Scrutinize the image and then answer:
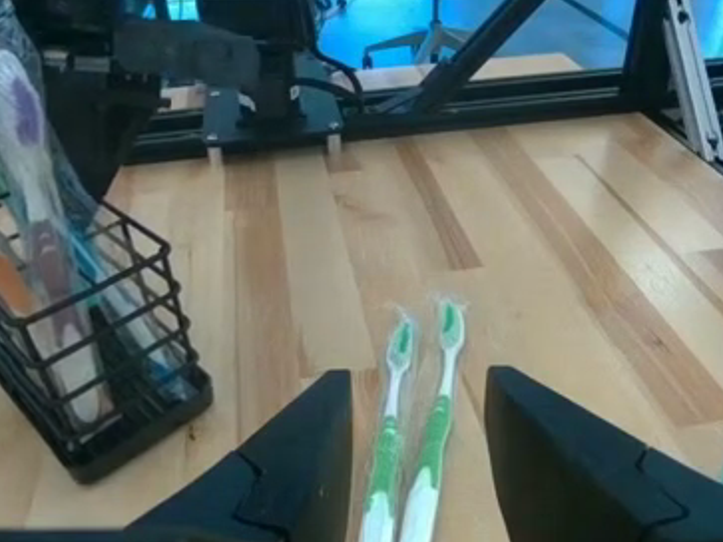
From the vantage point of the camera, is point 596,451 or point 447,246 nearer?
point 596,451

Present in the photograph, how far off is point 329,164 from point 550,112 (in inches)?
8.86

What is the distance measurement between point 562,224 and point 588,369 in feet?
0.499

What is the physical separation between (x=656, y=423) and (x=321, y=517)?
0.978ft

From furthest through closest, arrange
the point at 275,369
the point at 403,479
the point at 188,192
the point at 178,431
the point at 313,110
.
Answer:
1. the point at 313,110
2. the point at 188,192
3. the point at 275,369
4. the point at 178,431
5. the point at 403,479

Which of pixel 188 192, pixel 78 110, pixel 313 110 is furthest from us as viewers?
pixel 313 110

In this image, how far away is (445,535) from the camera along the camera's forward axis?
0.914 feet

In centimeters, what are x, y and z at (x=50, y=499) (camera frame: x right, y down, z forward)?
(-14.6, 10.7, 30.1)

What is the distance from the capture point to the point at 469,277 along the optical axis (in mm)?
428

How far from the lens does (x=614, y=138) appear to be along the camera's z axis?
0.589 m

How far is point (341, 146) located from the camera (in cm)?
59.6

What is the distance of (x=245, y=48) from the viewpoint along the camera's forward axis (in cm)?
26.3

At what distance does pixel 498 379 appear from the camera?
0.331 feet

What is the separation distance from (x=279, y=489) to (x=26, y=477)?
0.302 meters

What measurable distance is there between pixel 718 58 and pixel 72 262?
680 millimetres

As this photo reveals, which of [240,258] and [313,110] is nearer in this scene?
[240,258]

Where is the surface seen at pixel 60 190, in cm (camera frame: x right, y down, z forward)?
(-12.8, -3.4, 27.5)

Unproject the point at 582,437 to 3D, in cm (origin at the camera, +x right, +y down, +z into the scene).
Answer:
(2.7, 2.0, 7.7)

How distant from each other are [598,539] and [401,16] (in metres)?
3.688

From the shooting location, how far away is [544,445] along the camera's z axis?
80mm

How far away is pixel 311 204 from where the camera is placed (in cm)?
51.3

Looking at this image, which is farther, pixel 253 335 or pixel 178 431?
pixel 253 335

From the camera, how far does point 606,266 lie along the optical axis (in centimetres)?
43.2
